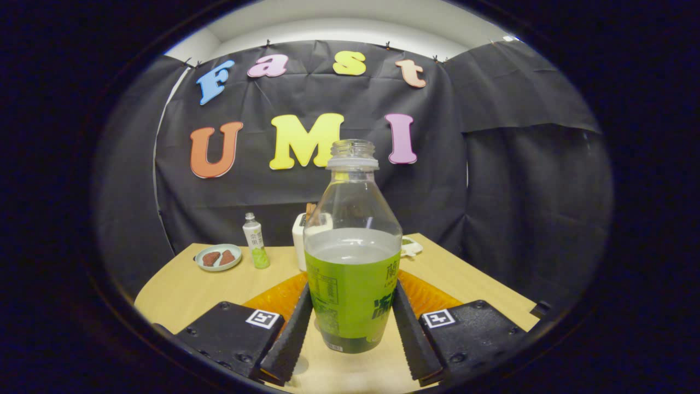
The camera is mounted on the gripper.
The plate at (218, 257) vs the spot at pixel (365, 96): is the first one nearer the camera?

yes

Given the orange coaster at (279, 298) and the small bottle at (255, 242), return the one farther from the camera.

the small bottle

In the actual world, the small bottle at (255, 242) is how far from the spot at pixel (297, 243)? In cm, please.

15.0 centimeters

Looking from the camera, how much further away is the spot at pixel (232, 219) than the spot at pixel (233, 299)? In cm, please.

36.8 centimeters

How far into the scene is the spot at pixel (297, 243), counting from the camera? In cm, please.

50.2 centimeters

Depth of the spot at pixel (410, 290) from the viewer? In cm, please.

10.2 centimeters

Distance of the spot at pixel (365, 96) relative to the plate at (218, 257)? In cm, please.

109.2 centimeters

